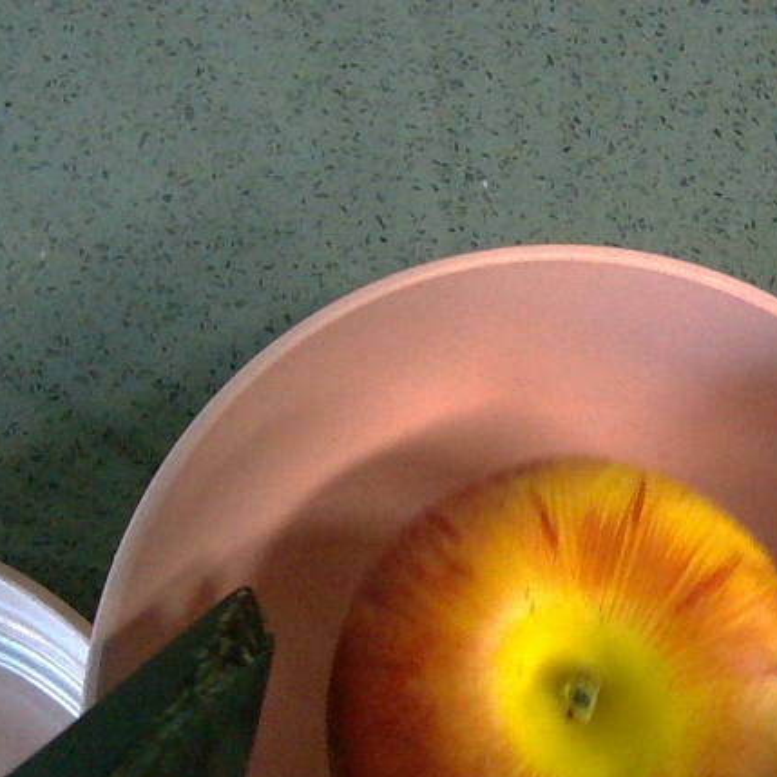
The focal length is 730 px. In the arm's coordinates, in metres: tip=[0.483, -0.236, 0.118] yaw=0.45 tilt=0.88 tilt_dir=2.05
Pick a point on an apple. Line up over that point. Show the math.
Apple: pixel (585, 685)
Spot straight below the gripper: (546, 597)
Offset right in the picture ~ 0.004 m
Offset up in the picture ~ -0.012 m
Picture right, in the arm's axes = (cos(yaw), sin(yaw)) = (cos(0.45), sin(0.45)) = (0.900, 0.435)
Picture up, in the arm's axes = (-sin(yaw), cos(yaw)) = (-0.435, 0.900)
Move = offset right * picture right + offset up * picture up = 0.004 * (0.900, 0.435) + (-0.012) * (-0.435, 0.900) = (0.009, -0.009) m
Target = tip + move = (0.483, -0.236) + (0.009, -0.009) = (0.492, -0.245) m
Length of the move = sqrt(0.009**2 + (-0.009)**2) = 0.013 m
Already lined up (within 0.02 m)? 0.013 < 0.02, so yes
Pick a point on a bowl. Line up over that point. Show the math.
Bowl: pixel (502, 363)
Spot straight below the gripper: (546, 597)
Offset right in the picture ~ -0.006 m
Offset up in the picture ~ 0.044 m
Picture right, in the arm's axes = (cos(yaw), sin(yaw)) = (cos(0.45), sin(0.45)) = (0.900, 0.435)
Picture up, in the arm's axes = (-sin(yaw), cos(yaw)) = (-0.435, 0.900)
Move = offset right * picture right + offset up * picture up = -0.006 * (0.900, 0.435) + 0.044 * (-0.435, 0.900) = (-0.025, 0.037) m
Target = tip + move = (0.483, -0.236) + (-0.025, 0.037) = (0.458, -0.199) m
Length of the move = sqrt((-0.025)**2 + 0.037**2) = 0.045 m
Already lined up (within 0.02 m)? 0.045 >= 0.02, so no
